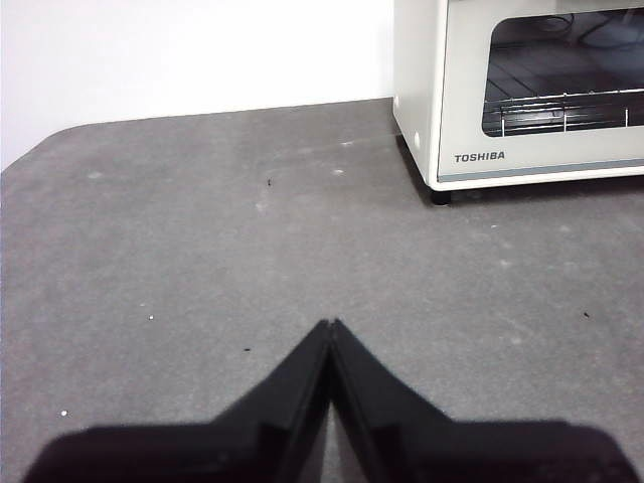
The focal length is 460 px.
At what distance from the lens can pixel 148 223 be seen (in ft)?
1.43

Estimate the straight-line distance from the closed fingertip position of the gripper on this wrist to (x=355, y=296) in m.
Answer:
0.19

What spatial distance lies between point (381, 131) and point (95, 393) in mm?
455

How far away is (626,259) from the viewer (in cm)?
33.9

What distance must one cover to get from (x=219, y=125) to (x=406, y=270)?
0.43m

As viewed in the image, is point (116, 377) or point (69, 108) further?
point (69, 108)

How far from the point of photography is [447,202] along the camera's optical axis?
42.9 cm

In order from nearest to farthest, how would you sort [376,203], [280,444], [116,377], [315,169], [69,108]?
1. [280,444]
2. [116,377]
3. [376,203]
4. [315,169]
5. [69,108]

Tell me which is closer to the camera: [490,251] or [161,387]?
[161,387]

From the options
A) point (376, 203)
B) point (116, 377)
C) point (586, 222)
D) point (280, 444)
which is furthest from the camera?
point (376, 203)

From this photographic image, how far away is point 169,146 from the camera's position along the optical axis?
610mm

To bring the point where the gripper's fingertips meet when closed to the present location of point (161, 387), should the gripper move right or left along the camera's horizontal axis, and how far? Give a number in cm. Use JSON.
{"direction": "left", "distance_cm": 9.8}

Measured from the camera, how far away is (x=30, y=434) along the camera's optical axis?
24.9cm

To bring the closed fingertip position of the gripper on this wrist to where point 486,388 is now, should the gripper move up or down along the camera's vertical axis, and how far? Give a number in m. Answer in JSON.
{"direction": "down", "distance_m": 0.054}

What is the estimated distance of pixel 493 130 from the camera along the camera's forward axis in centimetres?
37.0

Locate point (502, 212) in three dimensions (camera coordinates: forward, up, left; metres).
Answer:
(0.408, 0.026, -0.154)

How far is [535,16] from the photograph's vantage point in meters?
0.32

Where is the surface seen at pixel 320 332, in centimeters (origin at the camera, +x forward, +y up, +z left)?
(12.0, -2.4, 0.2)

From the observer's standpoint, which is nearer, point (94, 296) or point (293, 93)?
point (94, 296)

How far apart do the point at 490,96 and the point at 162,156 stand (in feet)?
1.34

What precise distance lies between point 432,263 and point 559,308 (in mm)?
93

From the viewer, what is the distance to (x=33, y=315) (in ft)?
1.10

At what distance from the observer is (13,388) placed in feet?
0.91

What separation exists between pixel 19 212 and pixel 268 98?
382mm

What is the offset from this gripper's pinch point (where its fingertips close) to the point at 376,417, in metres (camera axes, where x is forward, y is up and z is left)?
(-0.054, -0.003, -0.008)

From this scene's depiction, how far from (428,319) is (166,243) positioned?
240mm

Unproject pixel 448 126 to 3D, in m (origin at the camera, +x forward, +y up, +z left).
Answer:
(0.367, 0.093, -0.095)
